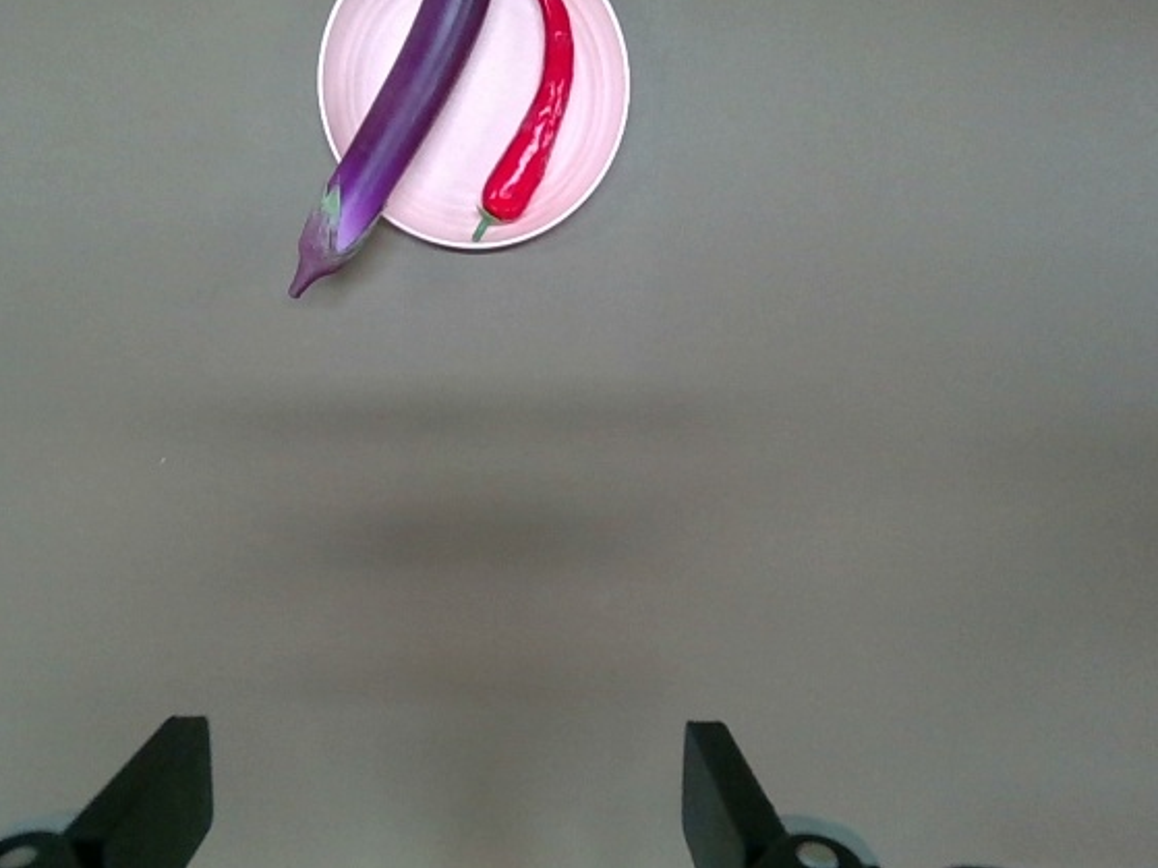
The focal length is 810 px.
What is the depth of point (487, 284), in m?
0.560
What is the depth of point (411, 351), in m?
0.569
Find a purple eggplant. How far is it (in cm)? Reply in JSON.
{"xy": [456, 1], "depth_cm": 49.0}
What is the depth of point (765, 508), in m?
0.599
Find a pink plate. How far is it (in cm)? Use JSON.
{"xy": [438, 195], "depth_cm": 53.8}
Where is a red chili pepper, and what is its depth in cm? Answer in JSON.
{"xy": [520, 170], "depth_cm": 52.6}
